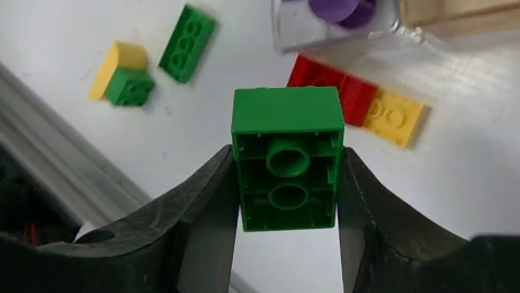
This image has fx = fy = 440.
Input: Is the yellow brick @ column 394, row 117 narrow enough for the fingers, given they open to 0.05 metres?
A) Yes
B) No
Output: A) Yes
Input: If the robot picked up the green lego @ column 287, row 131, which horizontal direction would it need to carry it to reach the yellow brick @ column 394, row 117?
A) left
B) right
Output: B) right
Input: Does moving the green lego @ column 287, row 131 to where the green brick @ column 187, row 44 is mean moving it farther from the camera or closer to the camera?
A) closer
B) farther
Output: B) farther
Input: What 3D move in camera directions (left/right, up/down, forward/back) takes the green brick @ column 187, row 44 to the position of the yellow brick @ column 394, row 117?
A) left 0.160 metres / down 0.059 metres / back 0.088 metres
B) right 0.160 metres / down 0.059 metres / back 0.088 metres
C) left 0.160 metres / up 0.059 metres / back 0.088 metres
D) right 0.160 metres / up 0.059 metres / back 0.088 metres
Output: B) right 0.160 metres / down 0.059 metres / back 0.088 metres
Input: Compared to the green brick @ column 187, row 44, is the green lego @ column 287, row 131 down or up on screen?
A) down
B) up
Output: A) down
